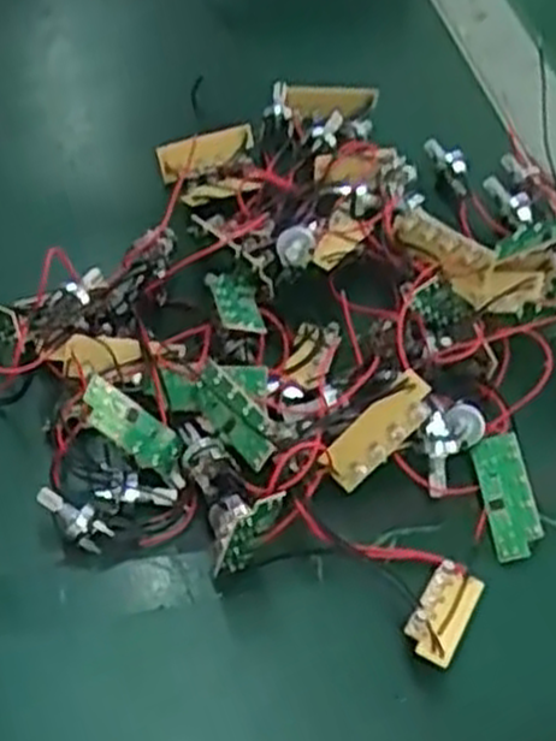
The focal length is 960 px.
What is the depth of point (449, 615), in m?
0.330
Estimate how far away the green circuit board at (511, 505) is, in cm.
36.1
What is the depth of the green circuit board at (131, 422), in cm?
35.1
